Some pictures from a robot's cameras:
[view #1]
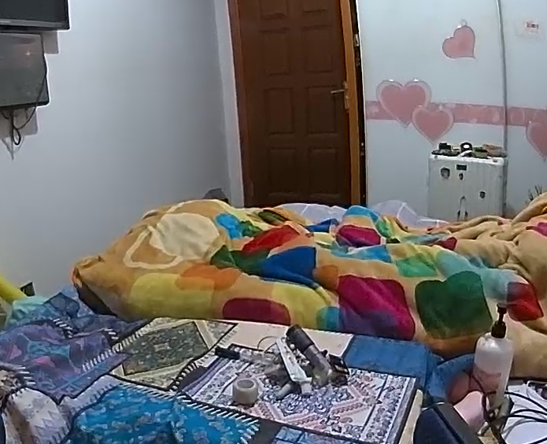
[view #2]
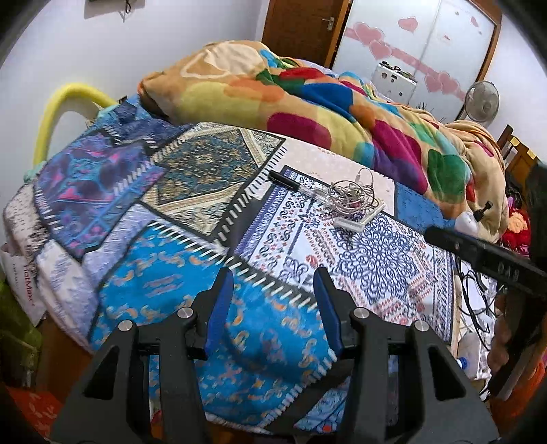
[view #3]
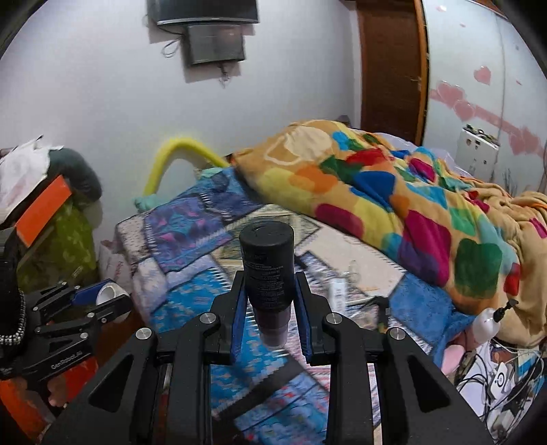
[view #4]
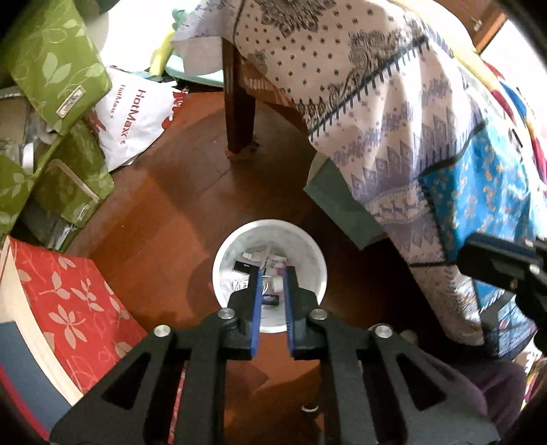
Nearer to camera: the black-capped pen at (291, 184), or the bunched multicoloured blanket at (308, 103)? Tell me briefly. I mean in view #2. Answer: That would be the black-capped pen.
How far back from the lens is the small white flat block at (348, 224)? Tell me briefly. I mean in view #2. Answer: It's about 0.8 feet away.
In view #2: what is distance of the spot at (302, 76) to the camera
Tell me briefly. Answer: I'd estimate 1.7 feet.
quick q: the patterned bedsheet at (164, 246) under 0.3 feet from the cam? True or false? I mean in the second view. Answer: false
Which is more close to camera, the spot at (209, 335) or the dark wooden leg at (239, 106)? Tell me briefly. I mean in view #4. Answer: It's the spot at (209, 335).
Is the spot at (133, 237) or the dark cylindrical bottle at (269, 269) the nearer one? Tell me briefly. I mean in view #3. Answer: The dark cylindrical bottle at (269, 269) is nearer the lens.
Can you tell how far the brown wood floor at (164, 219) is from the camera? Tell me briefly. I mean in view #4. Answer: I'd estimate 1.7 feet.
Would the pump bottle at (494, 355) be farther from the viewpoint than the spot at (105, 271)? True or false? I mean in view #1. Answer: false
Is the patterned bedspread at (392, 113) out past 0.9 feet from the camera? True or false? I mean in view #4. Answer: false
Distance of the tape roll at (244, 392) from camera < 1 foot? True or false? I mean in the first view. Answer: false
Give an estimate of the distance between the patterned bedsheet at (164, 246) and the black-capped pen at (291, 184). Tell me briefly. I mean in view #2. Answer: 0.6 feet or so.
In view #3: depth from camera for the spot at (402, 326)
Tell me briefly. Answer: Depth: 0.9 feet.
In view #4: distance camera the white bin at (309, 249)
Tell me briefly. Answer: That's 1.2 feet.
